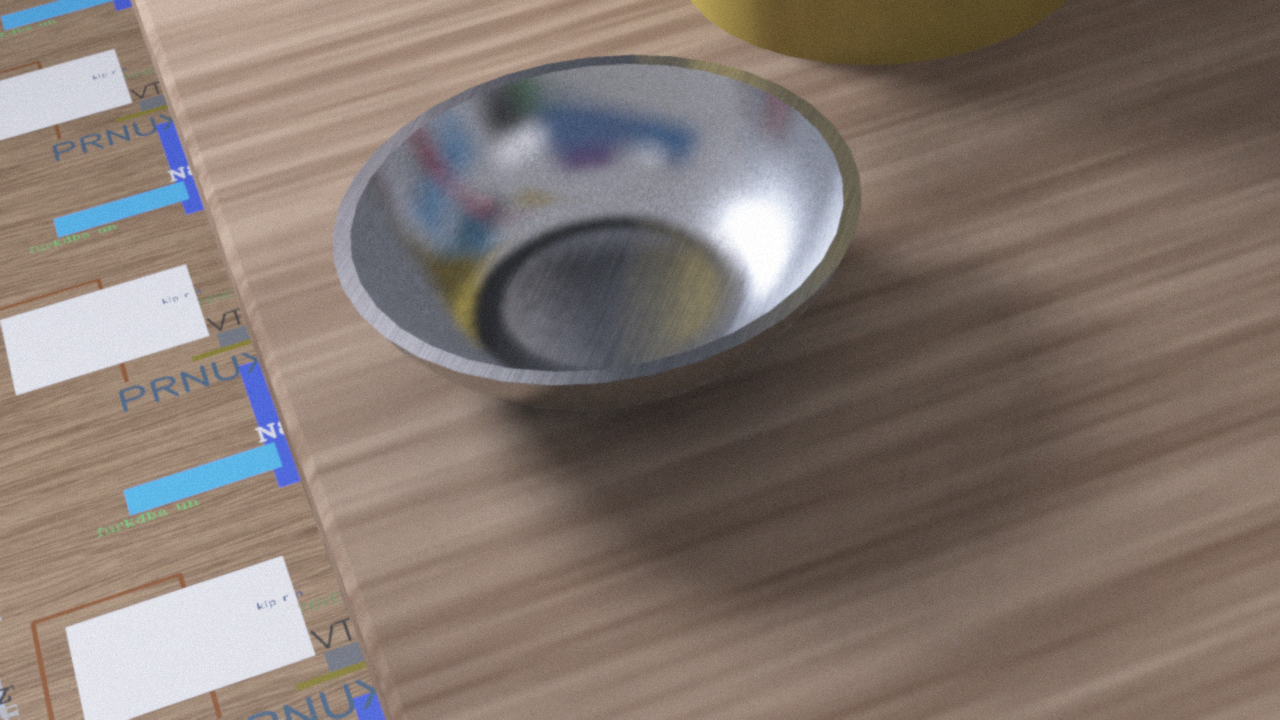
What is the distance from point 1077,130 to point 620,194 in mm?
87

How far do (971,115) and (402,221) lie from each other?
112 millimetres

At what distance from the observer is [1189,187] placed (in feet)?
1.240

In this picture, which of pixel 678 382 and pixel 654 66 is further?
pixel 654 66

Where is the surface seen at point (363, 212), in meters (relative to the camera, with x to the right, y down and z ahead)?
(-0.047, -0.025, 0.360)

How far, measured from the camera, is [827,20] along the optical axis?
0.412 metres

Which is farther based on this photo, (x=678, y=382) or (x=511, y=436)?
(x=511, y=436)

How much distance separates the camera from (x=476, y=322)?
0.364 metres

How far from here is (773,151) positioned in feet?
1.217

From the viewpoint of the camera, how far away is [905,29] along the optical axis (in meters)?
0.411

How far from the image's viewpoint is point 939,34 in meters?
0.412

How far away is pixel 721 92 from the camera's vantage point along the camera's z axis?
0.377m

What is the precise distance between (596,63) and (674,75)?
0.048 feet

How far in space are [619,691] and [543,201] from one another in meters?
0.111

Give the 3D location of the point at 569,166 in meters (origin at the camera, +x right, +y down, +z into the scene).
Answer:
(-0.013, -0.035, 0.385)

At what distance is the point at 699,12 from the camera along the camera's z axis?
1.434ft

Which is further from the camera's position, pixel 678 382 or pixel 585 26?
pixel 585 26
